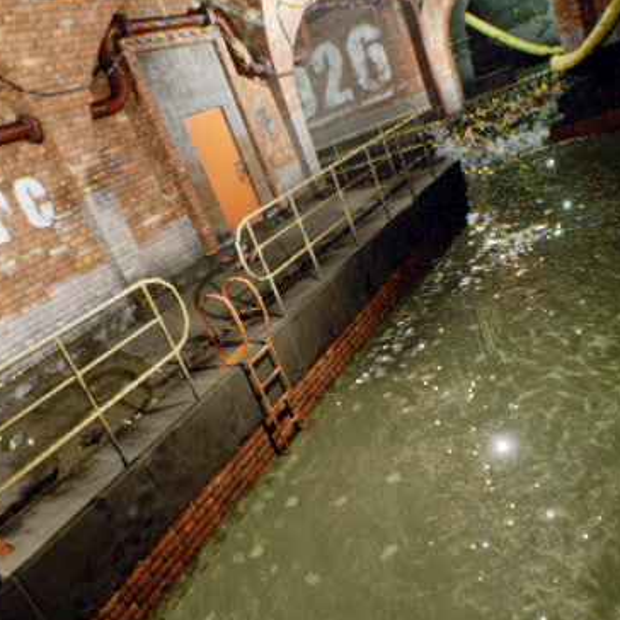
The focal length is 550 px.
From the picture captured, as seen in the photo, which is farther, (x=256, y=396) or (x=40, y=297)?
(x=40, y=297)

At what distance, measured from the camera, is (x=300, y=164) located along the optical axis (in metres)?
11.4

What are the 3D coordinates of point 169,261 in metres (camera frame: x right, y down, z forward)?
(-2.16, -0.74, 8.18)

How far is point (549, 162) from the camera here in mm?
15949

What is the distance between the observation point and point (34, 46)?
5.99m

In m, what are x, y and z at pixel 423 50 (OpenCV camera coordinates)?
(3.60, -8.40, 17.91)

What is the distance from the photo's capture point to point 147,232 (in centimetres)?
789

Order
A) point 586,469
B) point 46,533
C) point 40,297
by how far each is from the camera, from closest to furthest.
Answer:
point 46,533
point 40,297
point 586,469

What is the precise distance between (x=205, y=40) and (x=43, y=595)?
8.55m

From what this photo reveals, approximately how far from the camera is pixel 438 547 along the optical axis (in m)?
8.55

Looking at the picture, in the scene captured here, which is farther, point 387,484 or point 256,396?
point 387,484

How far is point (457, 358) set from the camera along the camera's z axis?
11.1m

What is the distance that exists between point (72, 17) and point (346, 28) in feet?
48.4

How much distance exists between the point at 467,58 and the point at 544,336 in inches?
540

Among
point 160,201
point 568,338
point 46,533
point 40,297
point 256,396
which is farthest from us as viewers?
point 568,338

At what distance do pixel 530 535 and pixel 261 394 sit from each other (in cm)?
544

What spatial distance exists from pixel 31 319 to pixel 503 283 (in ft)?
47.4

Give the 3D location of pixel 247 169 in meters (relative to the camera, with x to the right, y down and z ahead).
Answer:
(-1.15, -2.54, 9.80)

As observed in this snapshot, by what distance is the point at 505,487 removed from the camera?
958 cm

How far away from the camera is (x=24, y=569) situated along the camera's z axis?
12.3 feet

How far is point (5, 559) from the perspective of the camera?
396 centimetres

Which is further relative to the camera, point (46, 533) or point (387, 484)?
point (387, 484)

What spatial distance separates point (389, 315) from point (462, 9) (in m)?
17.8
